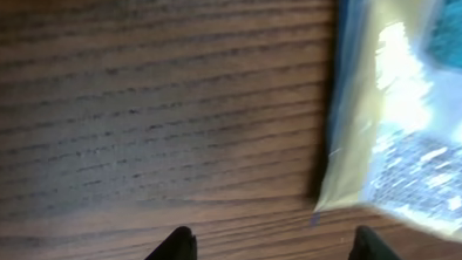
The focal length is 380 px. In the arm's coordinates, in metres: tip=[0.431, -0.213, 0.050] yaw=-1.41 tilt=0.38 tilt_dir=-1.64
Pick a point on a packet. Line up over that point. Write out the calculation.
Packet: pixel (440, 47)
Where the gripper would land: (206, 127)
Error right in the image ≈ 0.083 m
Error up in the image ≈ 0.027 m
Image right, in the arm's axes = (cos(yaw), sin(yaw)) = (cos(-1.41), sin(-1.41)) = (0.160, -0.987)
Image up, in the arm's axes = (-sin(yaw), cos(yaw)) = (0.987, 0.160)
Move = error right × image right + error up × image up = 0.083 × (0.160, -0.987) + 0.027 × (0.987, 0.160) = (0.040, -0.078) m
Goal = tip + move = (0.431, -0.213) + (0.040, -0.078) = (0.471, -0.291) m
Length of the move = √(0.040² + (-0.078)²) = 0.088 m
Lined up before the move (within 0.02 m)? 0.088 ≥ 0.02, so no
